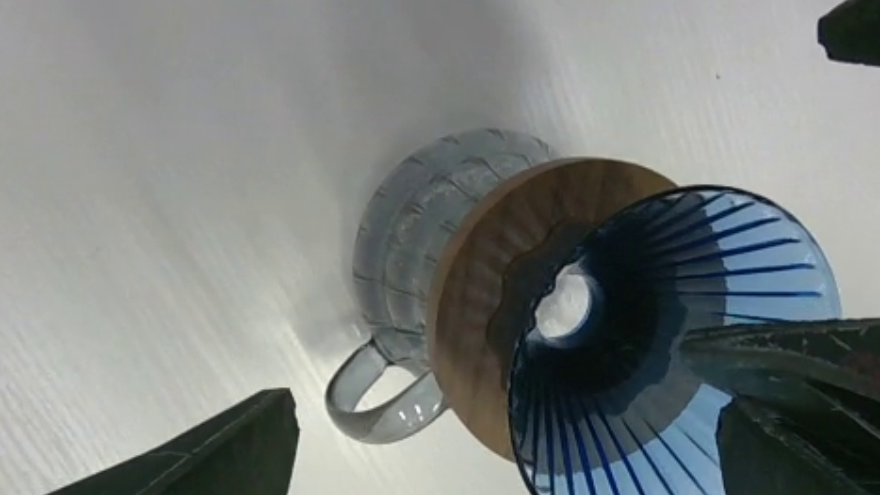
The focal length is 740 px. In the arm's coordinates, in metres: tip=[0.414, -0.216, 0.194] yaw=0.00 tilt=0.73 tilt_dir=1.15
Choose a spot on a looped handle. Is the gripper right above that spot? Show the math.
Looped handle: pixel (415, 409)
Spot straight below the gripper: (419, 337)
Offset right in the image ~ 0.002 m
Offset up in the image ~ -0.029 m
Image right, in the arm's axes = (cos(yaw), sin(yaw)) = (cos(0.00), sin(0.00)) = (1.000, 0.000)
Image up, in the arm's axes = (-sin(yaw), cos(yaw)) = (0.000, 1.000)
Move = offset right * image right + offset up * image up = 0.002 * (1.000, 0.000) + (-0.029) * (0.000, 1.000) = (0.002, -0.029) m
Goal = tip + move = (0.414, -0.216) + (0.002, -0.029) = (0.416, -0.245) m
Distance to move = sqrt(0.002**2 + (-0.029)**2) = 0.029 m
Lined up (within 0.02 m)? 0.029 >= 0.02, so no
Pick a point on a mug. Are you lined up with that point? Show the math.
Mug: pixel (426, 196)
Spot straight below the gripper: (419, 337)
Offset right in the image ~ 0.017 m
Offset up in the image ~ 0.038 m
Image right, in the arm's axes = (cos(yaw), sin(yaw)) = (cos(0.00), sin(0.00)) = (1.000, 0.000)
Image up, in the arm's axes = (-sin(yaw), cos(yaw)) = (0.000, 1.000)
Move = offset right * image right + offset up * image up = 0.017 * (1.000, 0.000) + 0.038 * (0.000, 1.000) = (0.017, 0.038) m
Goal = tip + move = (0.414, -0.216) + (0.017, 0.038) = (0.431, -0.178) m
Distance to move = sqrt(0.017**2 + 0.038**2) = 0.042 m
Lined up (within 0.02 m)? 0.042 >= 0.02, so no
